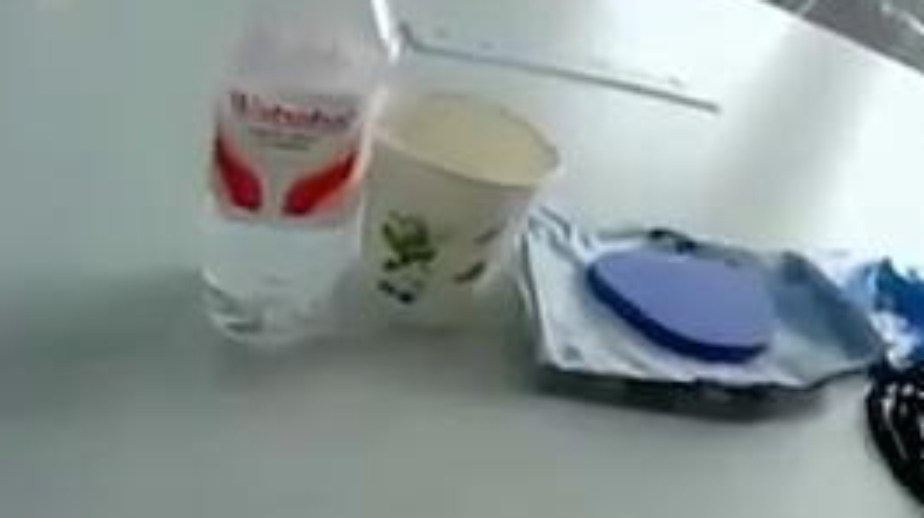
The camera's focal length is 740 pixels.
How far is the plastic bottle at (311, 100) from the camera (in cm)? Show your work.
Actual span ≈ 4.5 cm
Opposite edges: (224, 83), (372, 113)
Span in the image = √((372 - 224)² + (113 - 83)²) = 151 px
Distance from the camera = focal length × actual span / span in the image = 740 × 4.5 / 151 = 22.1 cm
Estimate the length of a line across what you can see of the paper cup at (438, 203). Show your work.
Actual span ≈ 9.4 cm
Opposite edges: (385, 308), (489, 106)
Span in the image = √((489 - 385)² + (308 - 106)²) = 227 px
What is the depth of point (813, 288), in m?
0.36
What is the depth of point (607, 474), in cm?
27.2
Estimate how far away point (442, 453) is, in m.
0.26
